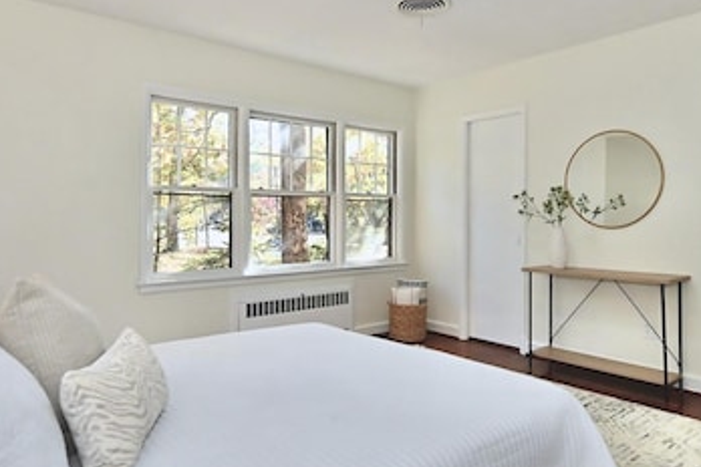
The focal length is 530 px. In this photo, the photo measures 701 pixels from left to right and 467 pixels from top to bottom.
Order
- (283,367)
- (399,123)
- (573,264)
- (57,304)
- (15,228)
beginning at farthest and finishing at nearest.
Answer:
(399,123)
(573,264)
(15,228)
(283,367)
(57,304)

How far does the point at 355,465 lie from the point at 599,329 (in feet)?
10.7

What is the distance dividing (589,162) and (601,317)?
1.18 meters

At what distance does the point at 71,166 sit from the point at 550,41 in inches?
137

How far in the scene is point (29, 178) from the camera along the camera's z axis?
131 inches

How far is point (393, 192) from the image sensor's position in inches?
208

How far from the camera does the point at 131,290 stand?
12.2 feet

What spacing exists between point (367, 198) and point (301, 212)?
30.2 inches

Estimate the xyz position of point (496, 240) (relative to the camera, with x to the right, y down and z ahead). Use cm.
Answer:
(132, 5, 471)

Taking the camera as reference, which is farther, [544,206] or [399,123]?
[399,123]

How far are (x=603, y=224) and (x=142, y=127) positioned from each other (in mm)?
3401

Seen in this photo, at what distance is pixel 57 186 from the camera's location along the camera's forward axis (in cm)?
343

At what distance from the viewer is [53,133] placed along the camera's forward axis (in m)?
3.40

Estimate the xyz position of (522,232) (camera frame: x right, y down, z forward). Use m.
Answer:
(1.48, -0.02, 4.46)

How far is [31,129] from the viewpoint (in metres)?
3.33

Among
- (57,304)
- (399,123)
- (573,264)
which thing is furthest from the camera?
(399,123)

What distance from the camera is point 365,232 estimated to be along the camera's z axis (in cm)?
513

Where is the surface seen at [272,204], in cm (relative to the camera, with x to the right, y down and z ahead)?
(-64, -25, 447)

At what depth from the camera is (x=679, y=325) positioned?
135 inches

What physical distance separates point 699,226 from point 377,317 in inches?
110

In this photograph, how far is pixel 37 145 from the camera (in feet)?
11.0

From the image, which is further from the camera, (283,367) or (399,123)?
(399,123)
